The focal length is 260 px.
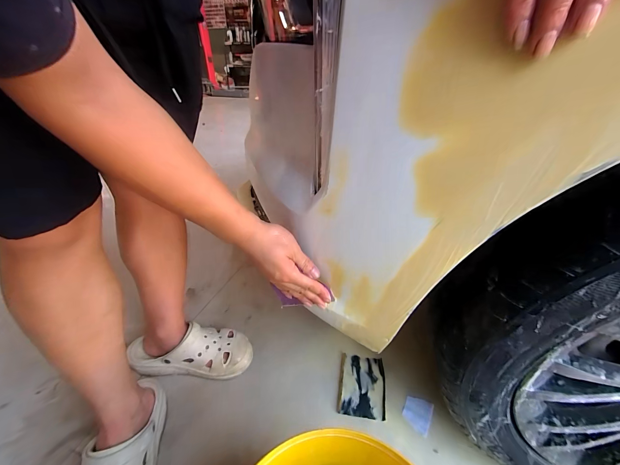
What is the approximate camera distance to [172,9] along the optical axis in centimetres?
33.7

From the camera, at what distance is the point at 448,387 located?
0.395 meters

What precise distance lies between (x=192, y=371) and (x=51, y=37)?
637 mm

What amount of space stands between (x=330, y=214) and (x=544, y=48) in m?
0.246

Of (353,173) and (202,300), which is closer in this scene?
(353,173)

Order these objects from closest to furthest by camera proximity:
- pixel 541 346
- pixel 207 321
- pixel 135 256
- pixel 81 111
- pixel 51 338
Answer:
1. pixel 81 111
2. pixel 541 346
3. pixel 51 338
4. pixel 135 256
5. pixel 207 321

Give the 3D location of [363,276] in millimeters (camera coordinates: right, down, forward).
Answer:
(75, 62, 371)

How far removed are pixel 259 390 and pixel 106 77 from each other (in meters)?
0.628

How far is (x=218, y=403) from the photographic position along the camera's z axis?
0.587 m

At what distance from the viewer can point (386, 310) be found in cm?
36.9

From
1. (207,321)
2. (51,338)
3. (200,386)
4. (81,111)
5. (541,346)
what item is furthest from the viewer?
(207,321)

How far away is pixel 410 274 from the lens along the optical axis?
32.2cm

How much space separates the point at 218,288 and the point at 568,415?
32.99 inches

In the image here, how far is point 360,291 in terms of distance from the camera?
38.6 centimetres

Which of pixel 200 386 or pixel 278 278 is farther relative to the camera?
pixel 200 386

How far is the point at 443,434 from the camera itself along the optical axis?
0.541m

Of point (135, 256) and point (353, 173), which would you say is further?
point (135, 256)

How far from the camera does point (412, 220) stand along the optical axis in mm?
290

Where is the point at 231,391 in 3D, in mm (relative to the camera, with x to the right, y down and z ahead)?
(-182, 369, 609)

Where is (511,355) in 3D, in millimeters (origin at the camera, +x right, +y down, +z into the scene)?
(236, 145, 309)

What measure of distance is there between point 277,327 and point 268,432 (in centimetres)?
26.2

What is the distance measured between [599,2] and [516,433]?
0.517m

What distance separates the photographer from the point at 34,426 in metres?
0.527
